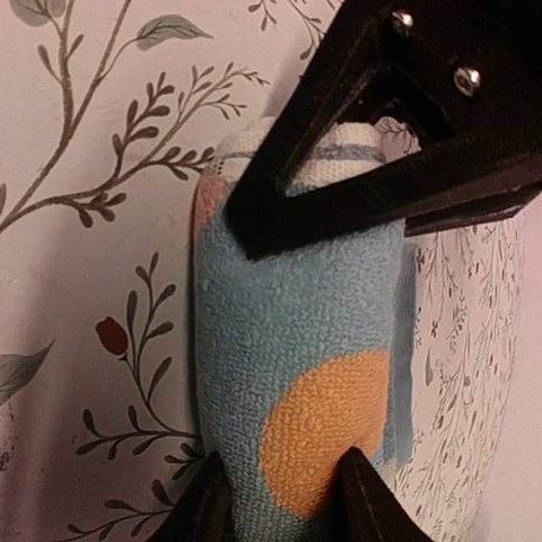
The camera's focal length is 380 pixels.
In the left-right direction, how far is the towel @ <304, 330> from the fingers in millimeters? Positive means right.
4
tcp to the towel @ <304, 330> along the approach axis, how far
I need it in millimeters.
8
